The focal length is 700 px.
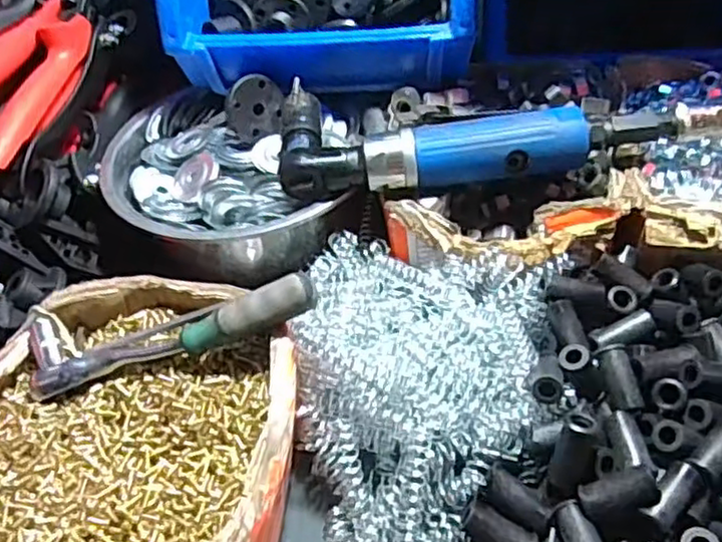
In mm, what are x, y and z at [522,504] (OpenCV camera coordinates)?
(74, 106, 319)

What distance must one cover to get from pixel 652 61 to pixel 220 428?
0.381 m

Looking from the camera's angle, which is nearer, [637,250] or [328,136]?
[637,250]

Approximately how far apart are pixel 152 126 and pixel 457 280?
0.835 ft

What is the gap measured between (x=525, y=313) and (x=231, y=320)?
0.514 ft

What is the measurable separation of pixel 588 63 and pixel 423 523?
1.092ft

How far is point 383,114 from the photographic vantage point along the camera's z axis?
47.5 cm

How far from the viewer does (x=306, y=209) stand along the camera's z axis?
0.414m

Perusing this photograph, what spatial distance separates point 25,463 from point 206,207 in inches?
7.36

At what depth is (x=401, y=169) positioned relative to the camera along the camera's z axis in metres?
0.399

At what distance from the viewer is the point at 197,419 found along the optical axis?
1.111ft

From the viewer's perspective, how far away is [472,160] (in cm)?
39.8

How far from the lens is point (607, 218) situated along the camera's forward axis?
1.273 ft

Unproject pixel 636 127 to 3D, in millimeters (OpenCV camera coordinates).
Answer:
(157, -82, 400)

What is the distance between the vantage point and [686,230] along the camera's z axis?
1.255 feet

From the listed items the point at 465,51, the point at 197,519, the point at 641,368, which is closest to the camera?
the point at 197,519

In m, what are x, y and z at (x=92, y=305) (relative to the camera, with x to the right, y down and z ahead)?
(-0.146, 0.019, 0.381)

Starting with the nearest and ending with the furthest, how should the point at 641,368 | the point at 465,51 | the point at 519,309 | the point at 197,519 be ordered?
the point at 197,519
the point at 641,368
the point at 519,309
the point at 465,51

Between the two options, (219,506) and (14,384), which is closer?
(219,506)

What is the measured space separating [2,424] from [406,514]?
202 millimetres

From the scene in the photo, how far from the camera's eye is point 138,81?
1.781 feet

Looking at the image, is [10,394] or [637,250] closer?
[10,394]

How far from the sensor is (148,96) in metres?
0.540
